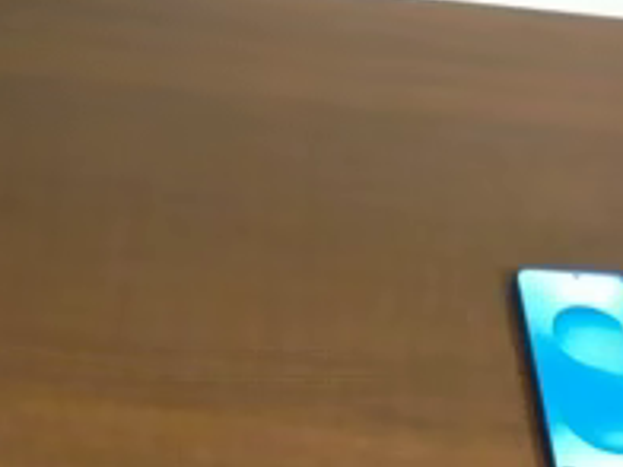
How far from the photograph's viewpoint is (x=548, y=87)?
79.6 centimetres

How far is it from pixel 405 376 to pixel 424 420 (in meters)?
0.030

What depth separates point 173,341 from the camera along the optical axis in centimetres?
56.6

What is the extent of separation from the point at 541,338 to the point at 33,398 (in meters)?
0.287

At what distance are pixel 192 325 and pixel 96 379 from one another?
0.215 ft

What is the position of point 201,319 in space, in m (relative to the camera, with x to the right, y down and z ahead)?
(-0.063, 0.049, 0.581)

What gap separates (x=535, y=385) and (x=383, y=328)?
8.9 cm

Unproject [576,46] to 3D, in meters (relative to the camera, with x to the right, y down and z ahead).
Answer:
(0.199, -0.142, 0.840)

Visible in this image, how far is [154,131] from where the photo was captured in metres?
0.689

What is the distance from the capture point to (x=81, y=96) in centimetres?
70.1

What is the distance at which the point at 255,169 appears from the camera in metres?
0.677

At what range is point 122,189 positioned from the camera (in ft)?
2.113

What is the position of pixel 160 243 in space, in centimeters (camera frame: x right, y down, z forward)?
(-9.2, 0.6, 61.8)

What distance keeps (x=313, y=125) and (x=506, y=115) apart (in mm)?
143

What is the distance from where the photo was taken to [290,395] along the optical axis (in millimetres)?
554

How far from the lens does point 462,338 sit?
23.86 inches

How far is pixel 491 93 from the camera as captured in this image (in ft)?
2.554
